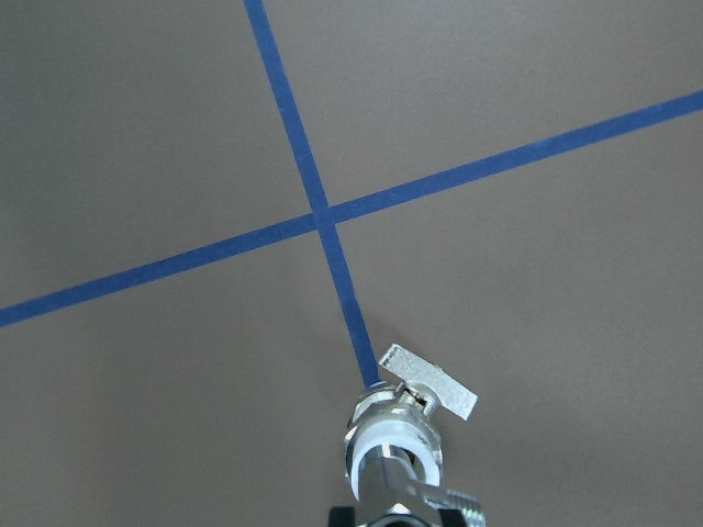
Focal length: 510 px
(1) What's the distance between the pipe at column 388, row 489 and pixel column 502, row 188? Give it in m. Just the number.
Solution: 0.176
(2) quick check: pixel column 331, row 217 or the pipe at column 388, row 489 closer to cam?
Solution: pipe at column 388, row 489
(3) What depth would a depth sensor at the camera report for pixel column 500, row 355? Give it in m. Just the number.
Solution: 0.281
